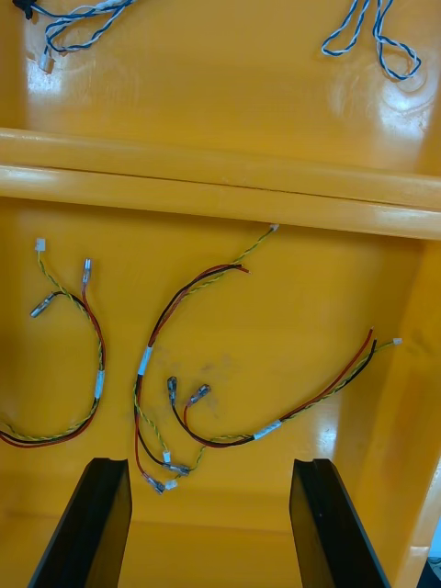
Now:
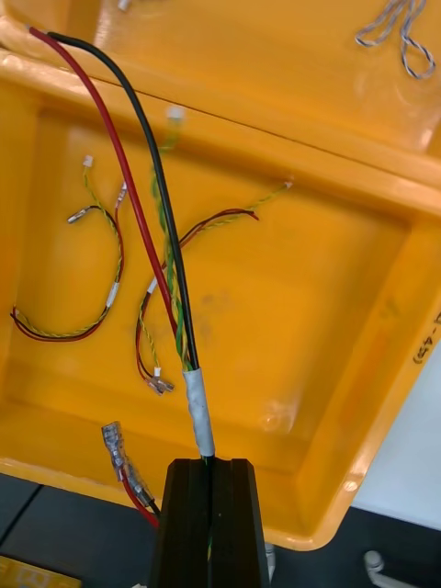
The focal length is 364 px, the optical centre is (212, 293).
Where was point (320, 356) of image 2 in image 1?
[346, 404]
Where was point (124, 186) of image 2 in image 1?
[87, 265]
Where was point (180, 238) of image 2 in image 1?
[163, 309]
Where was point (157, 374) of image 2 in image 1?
[167, 459]
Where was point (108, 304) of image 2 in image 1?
[97, 395]
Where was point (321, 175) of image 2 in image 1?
[314, 226]
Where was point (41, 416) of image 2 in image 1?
[48, 527]
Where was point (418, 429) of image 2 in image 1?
out of view
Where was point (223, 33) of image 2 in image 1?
[166, 72]
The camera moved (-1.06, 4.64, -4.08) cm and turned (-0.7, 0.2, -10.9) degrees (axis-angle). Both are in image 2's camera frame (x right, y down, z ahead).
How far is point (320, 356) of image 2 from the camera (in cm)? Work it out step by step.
In image 1: (346, 404)
Lens distortion: small
Corrected for the turn = (346, 404) rotated by (0.7, -0.2, 10.9) degrees = (321, 422)
Parallax in y = 422 − 356 = 66 px
Pixels from centre = 422 − 293 = 129 px
Depth = (focal length × move down − pixels from centre × move ahead) / parallax = (364 × 4.64 − 129 × (-4.08)) / 66 = (1688.96 − (-526.32)) / 66 = 2215.28 / 66 = 33.6 cm
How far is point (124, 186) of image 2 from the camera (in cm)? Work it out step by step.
In image 1: (87, 265)
Lens distortion: small
Corrected for the turn = (87, 265) rotated by (0.7, -0.2, 10.9) degrees = (93, 237)
Parallax in y = 237 − 186 = 51 px
Pixels from centre = 237 − 293 = -56 px
Depth = (focal length × move down − pixels from centre × move ahead) / parallax = (364 × 4.64 − (-56) × (-4.08)) / 51 = (1688.96 − 228.48) / 51 = 1460.48 / 51 = 28.6 cm
